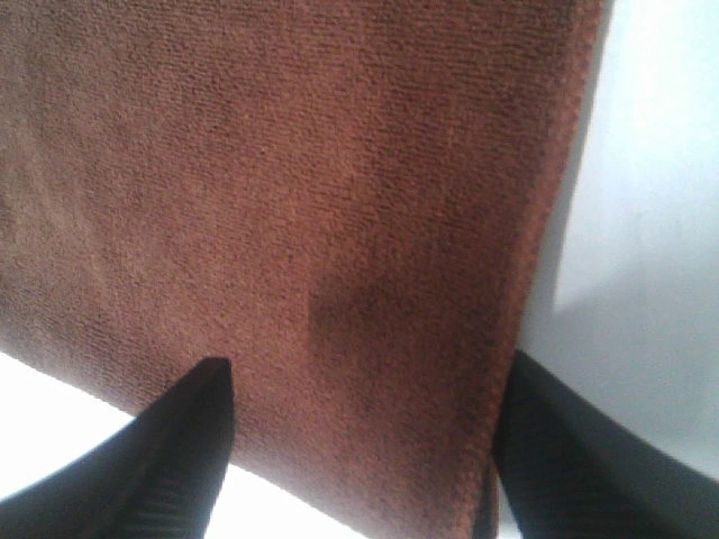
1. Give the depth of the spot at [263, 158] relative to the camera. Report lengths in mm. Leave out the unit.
144
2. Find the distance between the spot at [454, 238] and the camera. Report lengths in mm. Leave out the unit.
119
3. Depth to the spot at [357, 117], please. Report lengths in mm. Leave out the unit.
129
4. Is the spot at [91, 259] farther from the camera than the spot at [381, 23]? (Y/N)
Y.
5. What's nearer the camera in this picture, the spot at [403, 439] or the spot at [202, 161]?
spot at [403, 439]
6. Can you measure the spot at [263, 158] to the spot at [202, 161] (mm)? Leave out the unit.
21
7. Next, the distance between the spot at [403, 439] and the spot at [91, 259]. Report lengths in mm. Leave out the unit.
119
